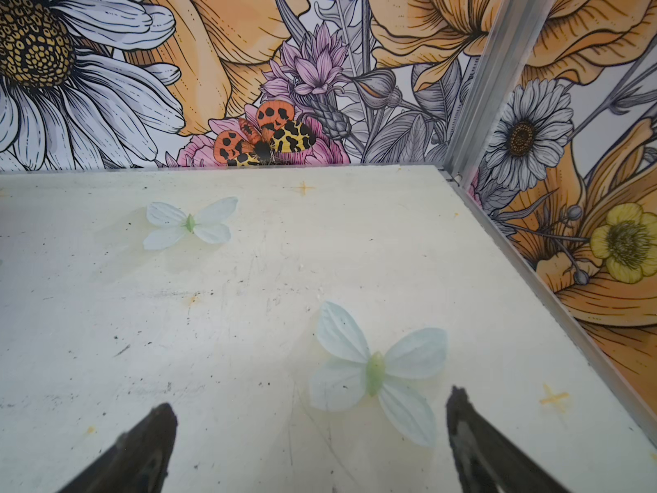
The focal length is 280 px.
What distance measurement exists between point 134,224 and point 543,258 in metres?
0.469

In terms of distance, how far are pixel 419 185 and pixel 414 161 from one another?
0.107 m

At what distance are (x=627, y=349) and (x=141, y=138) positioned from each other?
595 millimetres

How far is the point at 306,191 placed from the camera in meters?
0.357

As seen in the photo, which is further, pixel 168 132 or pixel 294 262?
pixel 168 132

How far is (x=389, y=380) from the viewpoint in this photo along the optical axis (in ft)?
0.638

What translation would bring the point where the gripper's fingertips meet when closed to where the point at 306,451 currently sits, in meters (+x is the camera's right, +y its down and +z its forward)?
(-0.007, 0.061, 0.068)

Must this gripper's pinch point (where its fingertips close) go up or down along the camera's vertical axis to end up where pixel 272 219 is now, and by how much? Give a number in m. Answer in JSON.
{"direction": "up", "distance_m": 0.082}

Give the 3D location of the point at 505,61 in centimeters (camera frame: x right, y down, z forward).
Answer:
(21.7, -21.4, 36.5)

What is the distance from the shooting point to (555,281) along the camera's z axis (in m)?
0.325

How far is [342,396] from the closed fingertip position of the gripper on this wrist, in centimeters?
10.2

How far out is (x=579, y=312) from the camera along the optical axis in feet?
0.984

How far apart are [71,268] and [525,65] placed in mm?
538

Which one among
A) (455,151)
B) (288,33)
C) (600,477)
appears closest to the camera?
(600,477)

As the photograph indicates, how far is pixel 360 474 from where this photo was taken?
15.5 centimetres

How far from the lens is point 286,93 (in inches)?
14.77

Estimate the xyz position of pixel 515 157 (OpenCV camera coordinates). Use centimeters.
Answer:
(23.7, -10.6, 37.2)

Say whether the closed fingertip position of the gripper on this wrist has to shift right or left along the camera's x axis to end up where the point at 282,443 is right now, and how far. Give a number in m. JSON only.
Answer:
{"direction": "left", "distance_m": 0.021}

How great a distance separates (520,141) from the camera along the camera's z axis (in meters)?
0.365

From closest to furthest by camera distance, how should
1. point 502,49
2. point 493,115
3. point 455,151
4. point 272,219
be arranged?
point 272,219 < point 502,49 < point 493,115 < point 455,151

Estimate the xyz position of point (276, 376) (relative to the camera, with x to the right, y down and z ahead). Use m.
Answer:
(-0.038, 0.086, 0.190)

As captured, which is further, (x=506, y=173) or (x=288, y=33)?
(x=506, y=173)

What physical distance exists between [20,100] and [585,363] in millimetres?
647

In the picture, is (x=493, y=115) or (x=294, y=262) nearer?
(x=294, y=262)

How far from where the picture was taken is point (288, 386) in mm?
185

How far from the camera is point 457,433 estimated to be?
0.276 feet

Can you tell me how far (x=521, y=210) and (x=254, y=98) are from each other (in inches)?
14.70
